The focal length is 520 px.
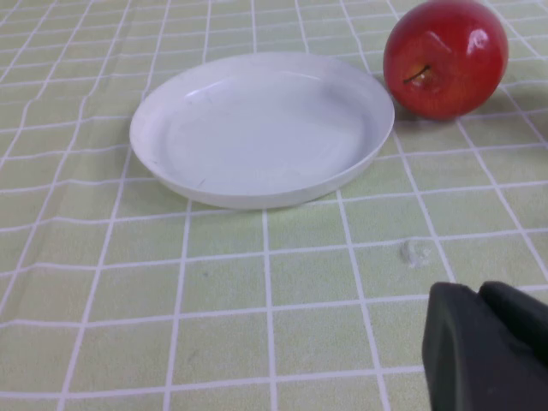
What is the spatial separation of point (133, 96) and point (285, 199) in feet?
0.674

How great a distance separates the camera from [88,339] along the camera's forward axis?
0.883ft

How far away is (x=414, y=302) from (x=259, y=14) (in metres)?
0.399

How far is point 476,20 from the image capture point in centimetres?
33.7

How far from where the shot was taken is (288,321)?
0.875 feet

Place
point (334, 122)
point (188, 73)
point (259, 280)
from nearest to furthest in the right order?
point (259, 280) → point (334, 122) → point (188, 73)

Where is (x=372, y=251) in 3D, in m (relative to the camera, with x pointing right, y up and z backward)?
(0.058, -0.022, -0.297)

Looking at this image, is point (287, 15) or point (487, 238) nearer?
point (487, 238)

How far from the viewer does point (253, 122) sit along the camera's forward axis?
0.398m

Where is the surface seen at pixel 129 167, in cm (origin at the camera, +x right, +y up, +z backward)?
(-10.2, 3.3, -37.5)

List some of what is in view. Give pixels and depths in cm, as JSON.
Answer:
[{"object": "white plate", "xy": [261, 128], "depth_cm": 39.2}, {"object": "apple", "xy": [445, 57], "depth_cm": 34.2}]

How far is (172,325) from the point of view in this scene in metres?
0.271

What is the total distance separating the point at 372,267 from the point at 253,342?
7.9 cm

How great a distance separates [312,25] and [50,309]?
1.248 feet

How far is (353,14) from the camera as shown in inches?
21.18

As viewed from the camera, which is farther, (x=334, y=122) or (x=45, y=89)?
(x=45, y=89)

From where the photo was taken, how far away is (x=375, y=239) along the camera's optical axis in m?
0.304

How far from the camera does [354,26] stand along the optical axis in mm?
516
